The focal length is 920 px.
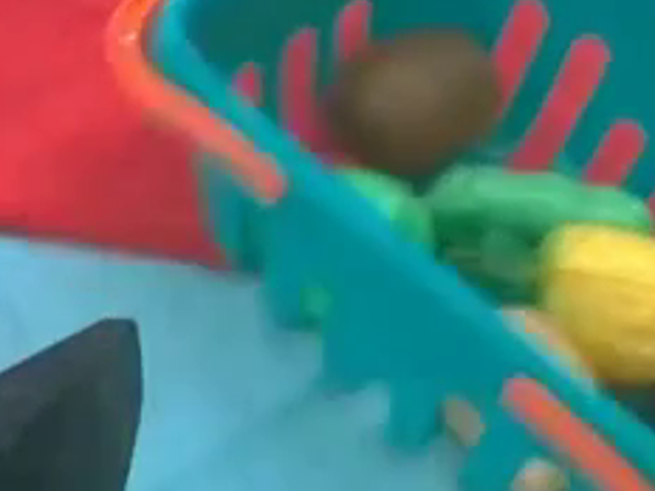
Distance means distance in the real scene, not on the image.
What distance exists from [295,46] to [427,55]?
1.83 inches

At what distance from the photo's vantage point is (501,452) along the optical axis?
0.229 m

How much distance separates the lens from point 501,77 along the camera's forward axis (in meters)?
0.344

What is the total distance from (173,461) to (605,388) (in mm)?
136

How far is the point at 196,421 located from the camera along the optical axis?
27.9 centimetres

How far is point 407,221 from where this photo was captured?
278 millimetres

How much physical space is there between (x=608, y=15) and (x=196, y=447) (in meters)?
0.196

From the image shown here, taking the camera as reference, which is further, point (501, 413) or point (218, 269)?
point (218, 269)

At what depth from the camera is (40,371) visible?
87mm

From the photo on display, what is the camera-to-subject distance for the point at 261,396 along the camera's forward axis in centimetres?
28.6

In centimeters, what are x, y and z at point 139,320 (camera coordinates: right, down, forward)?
(-5.8, 2.3, 29.5)

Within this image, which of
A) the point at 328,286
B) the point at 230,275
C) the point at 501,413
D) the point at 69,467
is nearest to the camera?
the point at 69,467

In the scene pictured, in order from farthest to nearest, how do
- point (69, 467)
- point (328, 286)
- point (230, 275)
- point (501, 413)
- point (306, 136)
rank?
point (306, 136) > point (230, 275) > point (328, 286) > point (501, 413) > point (69, 467)

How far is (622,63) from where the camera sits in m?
0.313

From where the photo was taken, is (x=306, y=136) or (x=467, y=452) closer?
(x=467, y=452)

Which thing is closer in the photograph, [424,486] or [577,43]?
[424,486]

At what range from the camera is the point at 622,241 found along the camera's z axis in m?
0.283

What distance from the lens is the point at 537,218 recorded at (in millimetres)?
305

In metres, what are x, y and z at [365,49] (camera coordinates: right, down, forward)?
(0.014, -0.069, 0.321)

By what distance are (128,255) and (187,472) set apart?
0.253 feet

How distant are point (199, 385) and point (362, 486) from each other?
5.8 centimetres

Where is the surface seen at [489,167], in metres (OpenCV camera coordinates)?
(0.062, -0.030, 0.346)

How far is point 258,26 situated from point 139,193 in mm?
74
